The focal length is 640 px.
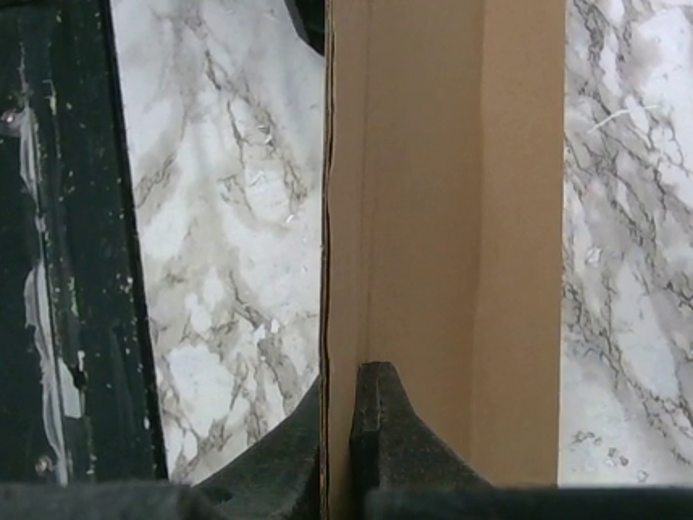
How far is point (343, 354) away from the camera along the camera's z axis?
115mm

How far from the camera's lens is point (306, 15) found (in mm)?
322

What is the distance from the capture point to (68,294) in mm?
432

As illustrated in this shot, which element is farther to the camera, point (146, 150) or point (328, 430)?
point (146, 150)

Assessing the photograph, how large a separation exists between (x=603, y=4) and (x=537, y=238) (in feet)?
0.677

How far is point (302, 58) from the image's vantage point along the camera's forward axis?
0.416 metres

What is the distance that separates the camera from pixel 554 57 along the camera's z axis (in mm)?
244

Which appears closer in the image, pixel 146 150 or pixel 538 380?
pixel 538 380

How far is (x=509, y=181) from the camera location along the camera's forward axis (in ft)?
0.797

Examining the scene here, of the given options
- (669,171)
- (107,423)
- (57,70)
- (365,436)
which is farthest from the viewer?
(57,70)

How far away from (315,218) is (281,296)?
5.2 cm

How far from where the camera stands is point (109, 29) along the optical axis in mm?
460

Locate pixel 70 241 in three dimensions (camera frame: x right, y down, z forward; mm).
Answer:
(-185, -12, 439)

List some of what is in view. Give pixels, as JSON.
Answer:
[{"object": "thin wall", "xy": [417, 146]}]

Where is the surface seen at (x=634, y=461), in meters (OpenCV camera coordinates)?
(0.154, 0.107, 0.324)

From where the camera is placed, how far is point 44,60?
0.468m

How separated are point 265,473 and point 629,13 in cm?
37.4

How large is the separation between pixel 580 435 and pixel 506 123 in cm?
18.4
